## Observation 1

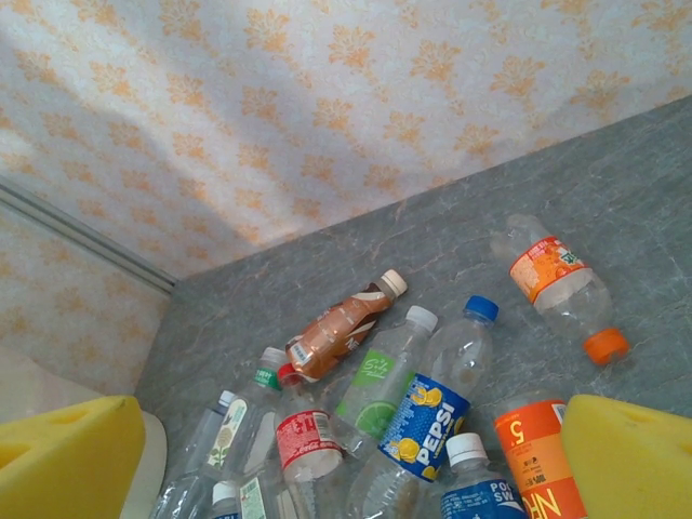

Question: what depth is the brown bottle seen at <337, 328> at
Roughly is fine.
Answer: Approximately 489 mm

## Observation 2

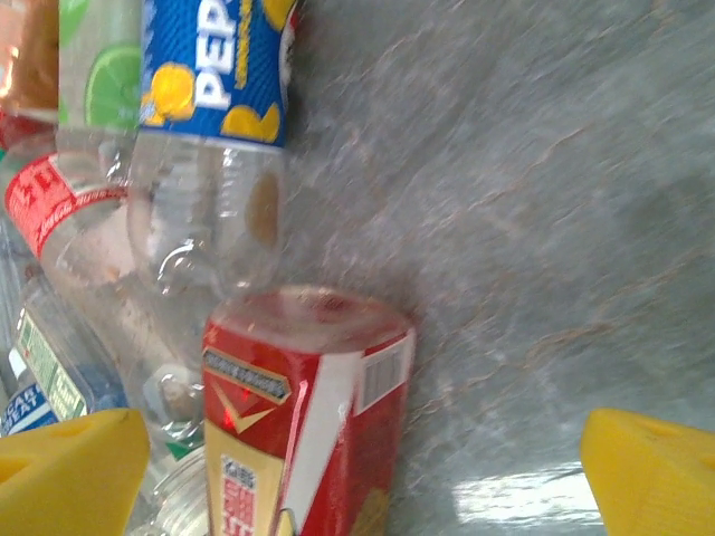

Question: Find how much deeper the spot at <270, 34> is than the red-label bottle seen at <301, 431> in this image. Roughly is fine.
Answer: Approximately 31 mm

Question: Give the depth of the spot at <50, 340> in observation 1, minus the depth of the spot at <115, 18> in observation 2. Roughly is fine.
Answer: 551 mm

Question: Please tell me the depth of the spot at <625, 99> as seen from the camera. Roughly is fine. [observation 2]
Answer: Approximately 131 mm

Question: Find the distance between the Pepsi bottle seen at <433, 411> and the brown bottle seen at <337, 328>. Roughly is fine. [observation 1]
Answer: Approximately 158 mm

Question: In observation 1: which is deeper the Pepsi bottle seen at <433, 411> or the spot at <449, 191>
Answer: The spot at <449, 191>

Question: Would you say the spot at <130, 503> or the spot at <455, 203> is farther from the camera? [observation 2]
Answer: The spot at <455, 203>

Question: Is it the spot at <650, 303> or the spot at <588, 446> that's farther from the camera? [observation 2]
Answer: The spot at <650, 303>

